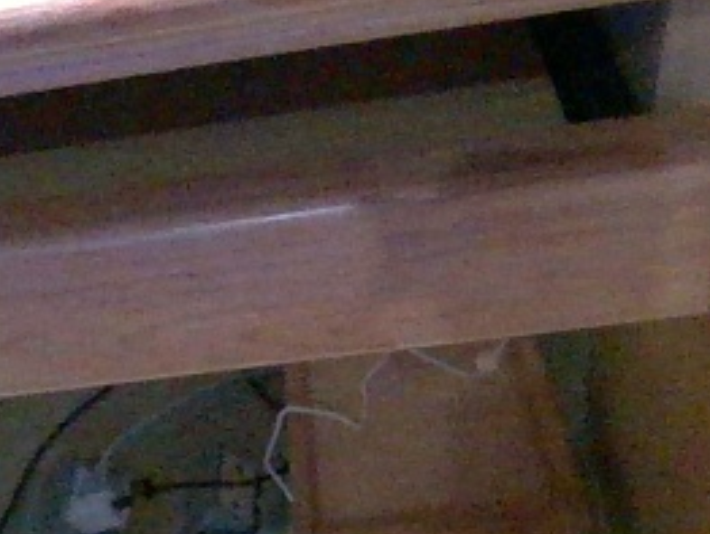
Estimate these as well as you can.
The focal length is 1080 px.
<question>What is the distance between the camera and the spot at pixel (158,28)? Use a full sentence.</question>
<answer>From the viewpoint of this photo, the spot at pixel (158,28) is 0.215 meters away.</answer>
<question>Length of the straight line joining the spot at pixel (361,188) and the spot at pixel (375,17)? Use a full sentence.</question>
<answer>The segment joining the spot at pixel (361,188) and the spot at pixel (375,17) has a length of 0.040 meters.</answer>
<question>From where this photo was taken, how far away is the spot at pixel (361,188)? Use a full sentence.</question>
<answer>The depth of the spot at pixel (361,188) is 0.242 meters.</answer>
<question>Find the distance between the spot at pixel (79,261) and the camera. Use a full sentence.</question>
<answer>The distance from the camera to the spot at pixel (79,261) comes out to 0.244 meters.</answer>
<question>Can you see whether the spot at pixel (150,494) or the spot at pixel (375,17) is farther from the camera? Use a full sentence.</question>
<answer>Ranking the spot at pixel (150,494) and the spot at pixel (375,17) by depth, the farther comes out as the spot at pixel (150,494).</answer>
